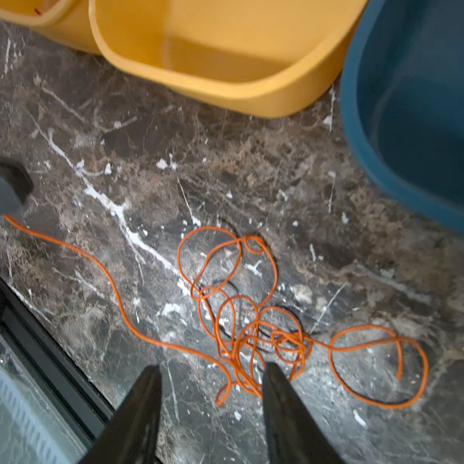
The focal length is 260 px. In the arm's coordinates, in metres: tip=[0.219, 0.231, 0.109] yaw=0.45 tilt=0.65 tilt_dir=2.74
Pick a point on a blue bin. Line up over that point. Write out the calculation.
Blue bin: at (424, 47)
Spot straight below the gripper: (272, 307)
Error right in the picture: about 0.084 m
Error up in the picture: about 0.142 m
Picture right, in the arm's axes = (cos(yaw), sin(yaw)) = (cos(0.45), sin(0.45)) = (0.900, 0.435)
Picture up, in the arm's axes = (-sin(yaw), cos(yaw)) = (-0.435, 0.900)
Move = error right * picture right + error up * picture up = 0.084 * (0.900, 0.435) + 0.142 * (-0.435, 0.900) = (0.014, 0.164) m
Goal = tip + move = (0.219, 0.231) + (0.014, 0.164) = (0.233, 0.395) m
Length of the move = sqrt(0.014^2 + 0.164^2) = 0.165 m
Lined up already (within 0.02 m)? 0.165 >= 0.02, so no
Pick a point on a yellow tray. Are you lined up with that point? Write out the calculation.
Yellow tray: at (254, 57)
Spot straight below the gripper: (272, 307)
Error right in the picture: about -0.010 m
Error up in the picture: about 0.164 m
Picture right, in the arm's axes = (cos(yaw), sin(yaw)) = (cos(0.45), sin(0.45)) = (0.900, 0.435)
Picture up, in the arm's axes = (-sin(yaw), cos(yaw)) = (-0.435, 0.900)
Move = error right * picture right + error up * picture up = -0.010 * (0.900, 0.435) + 0.164 * (-0.435, 0.900) = (-0.080, 0.143) m
Goal = tip + move = (0.219, 0.231) + (-0.080, 0.143) = (0.139, 0.374) m
Length of the move = sqrt((-0.080)^2 + 0.143^2) = 0.164 m
Lined up (within 0.02 m)? 0.164 >= 0.02, so no
